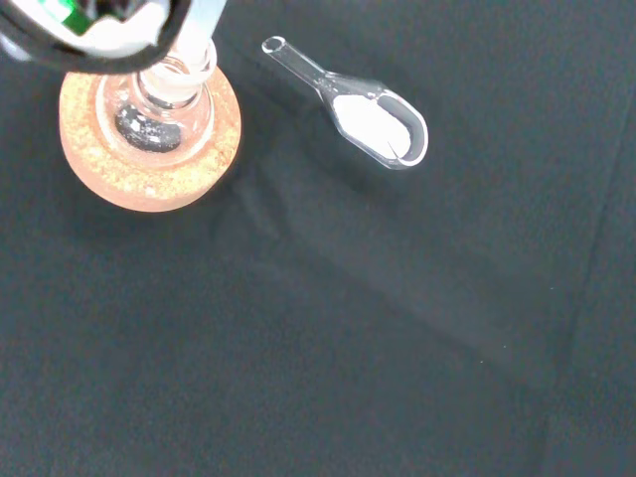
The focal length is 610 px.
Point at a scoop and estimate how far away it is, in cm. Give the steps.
Position in the image: (370, 114)
Endpoints: (266, 40), (425, 154)
Apparent span = sqrt((425 - 266)^2 + (154 - 40)^2) = 196 px
True span ≈ 10.8 cm
Distance = focal length * true span / apparent span = 610 * 10.8 / 196 = 33.6 cm
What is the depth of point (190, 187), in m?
0.274
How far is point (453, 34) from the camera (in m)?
0.388
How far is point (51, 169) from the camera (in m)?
0.278
